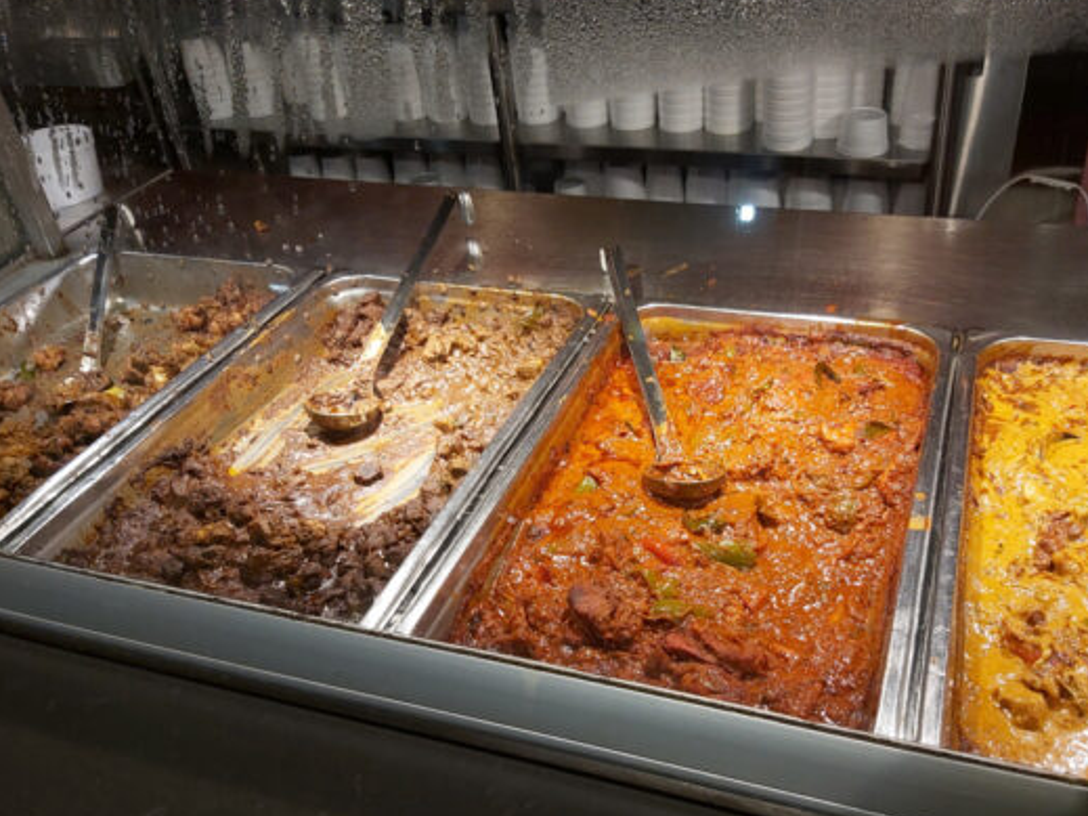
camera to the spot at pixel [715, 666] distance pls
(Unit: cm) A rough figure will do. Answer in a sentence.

The camera sees the spot at pixel [715, 666] at a depth of 72 centimetres.

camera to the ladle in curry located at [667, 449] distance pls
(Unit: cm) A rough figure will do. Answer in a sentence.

The camera sees the ladle in curry located at [667, 449] at a depth of 87 centimetres.

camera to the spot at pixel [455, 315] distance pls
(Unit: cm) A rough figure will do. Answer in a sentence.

The camera sees the spot at pixel [455, 315] at a depth of 105 centimetres.

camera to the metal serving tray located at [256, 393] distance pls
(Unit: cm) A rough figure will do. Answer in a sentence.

The camera sees the metal serving tray located at [256, 393] at a depth of 100 centimetres.

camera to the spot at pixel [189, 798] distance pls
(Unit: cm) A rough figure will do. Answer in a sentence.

The camera sees the spot at pixel [189, 798] at a depth of 53 centimetres.

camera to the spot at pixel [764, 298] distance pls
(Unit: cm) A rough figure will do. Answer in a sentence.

The camera sees the spot at pixel [764, 298] at a depth of 99 centimetres.

